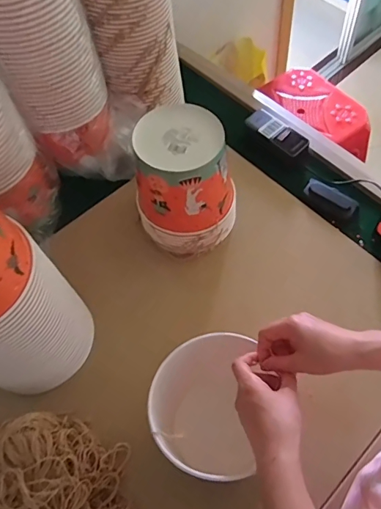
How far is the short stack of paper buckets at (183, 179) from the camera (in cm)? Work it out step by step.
Edges: (174, 104), (193, 254)
Actual size ≈ 23.7 cm
Size in the image = √((193 − 174)² + (254 − 104)²) = 151 px
Focal length ≈ 430 px
Depth = focal length × actual size / size in the image = 430 × 23.7 / 151 = 67.5 cm
